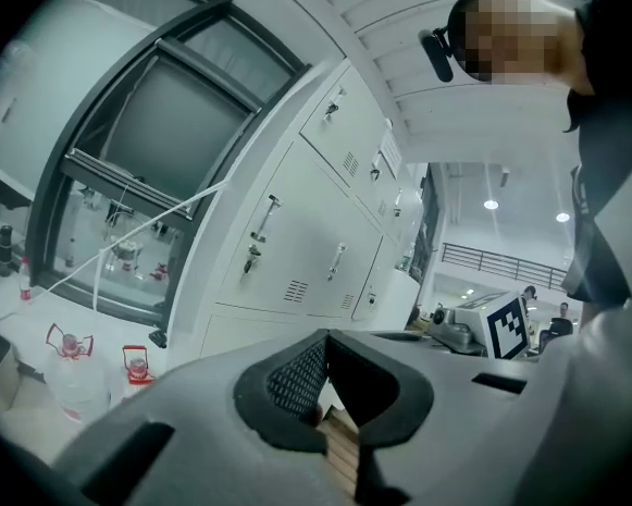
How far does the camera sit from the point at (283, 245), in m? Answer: 0.412 m
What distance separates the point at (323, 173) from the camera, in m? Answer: 0.443 m
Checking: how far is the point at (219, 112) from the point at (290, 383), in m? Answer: 1.332 m
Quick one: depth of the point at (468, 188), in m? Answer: 3.733 m
